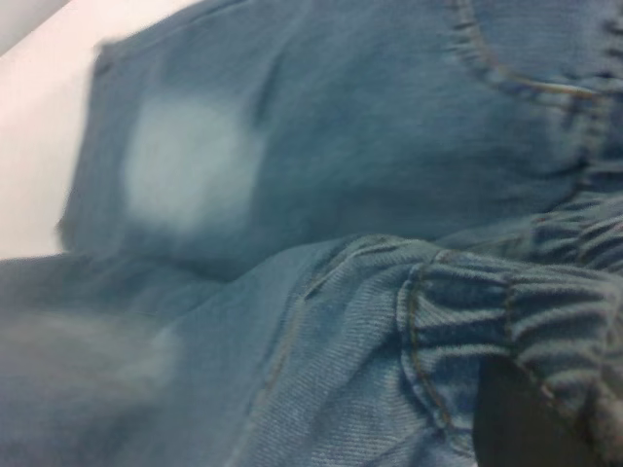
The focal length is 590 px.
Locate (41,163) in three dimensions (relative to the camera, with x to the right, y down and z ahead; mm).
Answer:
(-274, -77, 619)

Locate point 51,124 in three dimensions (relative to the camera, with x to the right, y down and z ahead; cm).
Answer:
(-26.3, -11.8, 61.5)

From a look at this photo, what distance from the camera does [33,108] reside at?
656 millimetres

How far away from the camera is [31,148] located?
25.31 inches

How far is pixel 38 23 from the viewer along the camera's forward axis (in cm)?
68.0

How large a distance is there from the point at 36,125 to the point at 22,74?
0.093 m

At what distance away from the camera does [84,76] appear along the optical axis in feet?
1.909

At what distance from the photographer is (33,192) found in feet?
2.042

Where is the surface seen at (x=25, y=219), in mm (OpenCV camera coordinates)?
(-294, -20, 627)

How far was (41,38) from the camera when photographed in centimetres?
66.5

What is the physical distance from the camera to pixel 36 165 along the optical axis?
626 mm

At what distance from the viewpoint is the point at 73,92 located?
595 mm

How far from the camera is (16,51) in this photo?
2.355 ft
